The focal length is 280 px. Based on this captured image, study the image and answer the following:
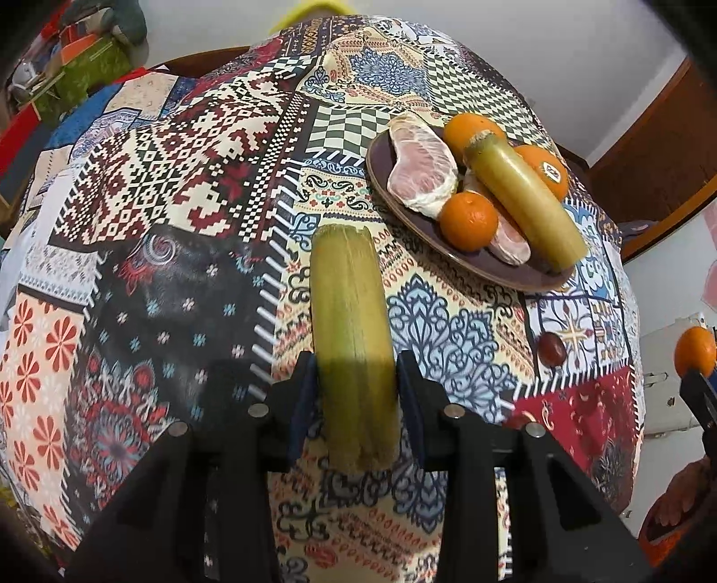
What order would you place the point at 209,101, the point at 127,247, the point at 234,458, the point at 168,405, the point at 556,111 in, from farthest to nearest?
the point at 556,111 > the point at 209,101 > the point at 127,247 > the point at 168,405 > the point at 234,458

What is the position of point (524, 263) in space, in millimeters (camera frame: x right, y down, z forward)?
(116, -18, 168)

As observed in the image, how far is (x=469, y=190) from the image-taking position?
181 mm

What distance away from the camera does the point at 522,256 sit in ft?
0.527

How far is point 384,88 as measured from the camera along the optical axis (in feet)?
0.905

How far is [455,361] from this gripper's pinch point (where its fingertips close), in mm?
57

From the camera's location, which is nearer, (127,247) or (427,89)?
(127,247)

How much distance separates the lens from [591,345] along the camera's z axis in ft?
0.562

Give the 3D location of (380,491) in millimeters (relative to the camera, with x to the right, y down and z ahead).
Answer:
(10, 96, 106)

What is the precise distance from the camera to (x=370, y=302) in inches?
4.60

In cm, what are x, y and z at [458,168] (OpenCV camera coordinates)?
(8.4, -10.2, 20.7)

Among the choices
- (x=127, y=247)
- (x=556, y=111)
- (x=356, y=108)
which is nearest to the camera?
(x=127, y=247)

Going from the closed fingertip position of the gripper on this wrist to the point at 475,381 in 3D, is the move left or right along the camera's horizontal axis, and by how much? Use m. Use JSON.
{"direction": "right", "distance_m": 0.068}

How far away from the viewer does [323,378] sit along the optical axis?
108mm

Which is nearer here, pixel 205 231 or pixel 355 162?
pixel 205 231

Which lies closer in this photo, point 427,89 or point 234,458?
point 234,458

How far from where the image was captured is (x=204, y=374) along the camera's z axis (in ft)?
0.350

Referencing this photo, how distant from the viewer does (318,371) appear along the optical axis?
111mm

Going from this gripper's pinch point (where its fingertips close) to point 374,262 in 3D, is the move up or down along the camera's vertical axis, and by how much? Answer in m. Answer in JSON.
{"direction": "up", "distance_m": 0.047}

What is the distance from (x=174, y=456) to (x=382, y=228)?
0.158 metres

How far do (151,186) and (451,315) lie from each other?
21.6 centimetres

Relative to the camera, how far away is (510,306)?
17.2 centimetres

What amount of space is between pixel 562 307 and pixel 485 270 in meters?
0.097

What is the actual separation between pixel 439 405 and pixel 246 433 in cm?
5.9

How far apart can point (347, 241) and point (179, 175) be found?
12.9 cm

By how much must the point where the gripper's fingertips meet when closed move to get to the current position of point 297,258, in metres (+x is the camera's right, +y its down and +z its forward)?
(-0.034, -0.052, 0.018)

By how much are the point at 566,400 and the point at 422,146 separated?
22.2 centimetres
